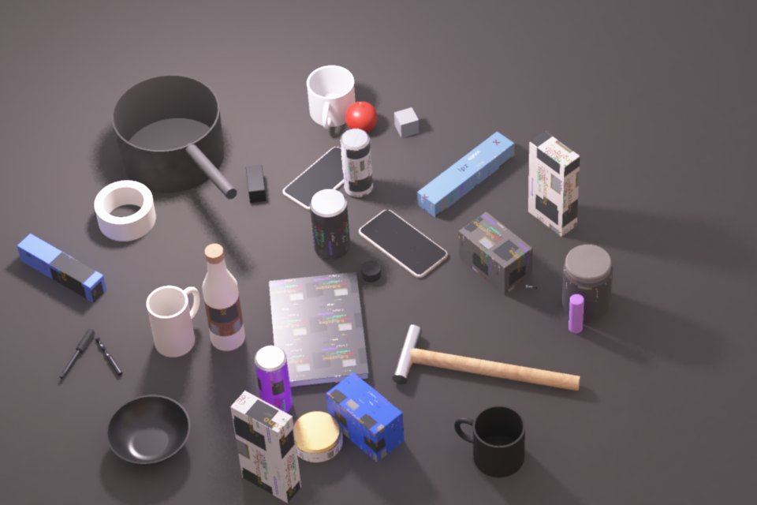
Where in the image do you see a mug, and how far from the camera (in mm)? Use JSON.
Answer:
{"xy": [330, 95], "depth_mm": 3895}

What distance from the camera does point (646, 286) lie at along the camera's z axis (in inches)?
139.99

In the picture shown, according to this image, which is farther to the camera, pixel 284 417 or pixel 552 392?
pixel 552 392

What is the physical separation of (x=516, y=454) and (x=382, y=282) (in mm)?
471

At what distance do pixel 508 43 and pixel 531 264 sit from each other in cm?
60.2

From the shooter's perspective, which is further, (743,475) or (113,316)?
(113,316)

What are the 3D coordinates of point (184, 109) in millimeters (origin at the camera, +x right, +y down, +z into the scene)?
(-369, -273, 3853)

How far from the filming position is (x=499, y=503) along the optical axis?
10.737 ft

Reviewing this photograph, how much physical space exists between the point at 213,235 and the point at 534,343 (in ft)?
2.07

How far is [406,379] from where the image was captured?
3.42 meters

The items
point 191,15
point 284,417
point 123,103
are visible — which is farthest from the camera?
point 191,15

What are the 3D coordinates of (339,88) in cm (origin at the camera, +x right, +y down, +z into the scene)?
(-7.5, -31.5, 388.6)

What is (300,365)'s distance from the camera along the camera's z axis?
11.325ft

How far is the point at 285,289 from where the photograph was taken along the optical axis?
3565 mm

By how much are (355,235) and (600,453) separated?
2.101ft

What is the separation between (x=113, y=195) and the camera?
3.71 meters

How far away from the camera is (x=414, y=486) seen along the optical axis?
129.96 inches

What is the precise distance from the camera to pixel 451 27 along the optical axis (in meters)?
4.01
